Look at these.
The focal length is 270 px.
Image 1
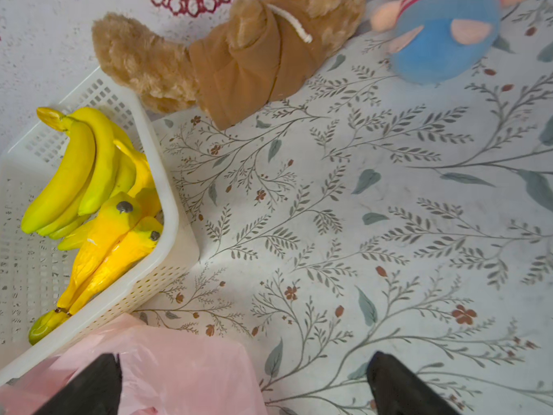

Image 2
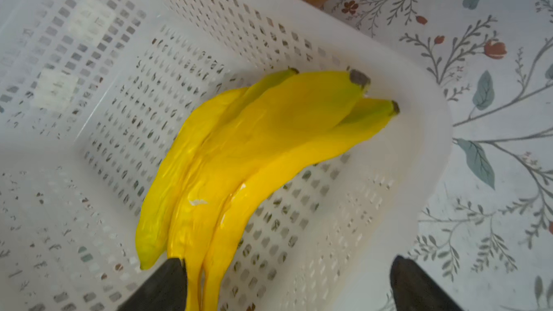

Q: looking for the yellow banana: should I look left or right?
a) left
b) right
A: a
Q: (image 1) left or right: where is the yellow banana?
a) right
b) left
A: b
